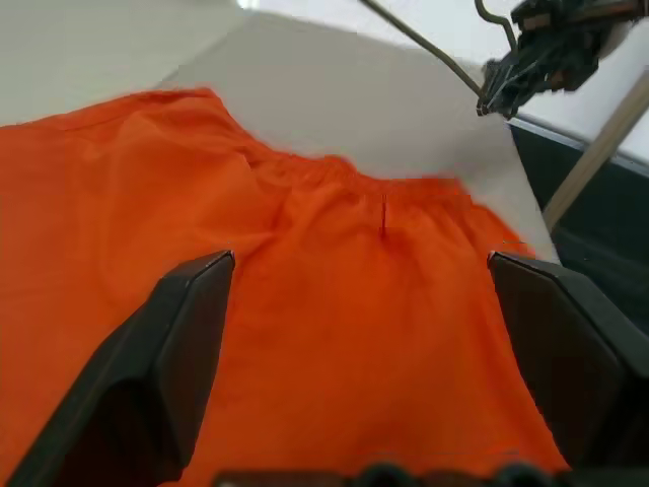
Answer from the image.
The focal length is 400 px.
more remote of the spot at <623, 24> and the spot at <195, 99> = the spot at <195, 99>
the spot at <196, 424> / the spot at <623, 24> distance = 0.330 meters
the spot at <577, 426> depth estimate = 0.069 meters
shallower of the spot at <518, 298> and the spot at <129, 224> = the spot at <518, 298>
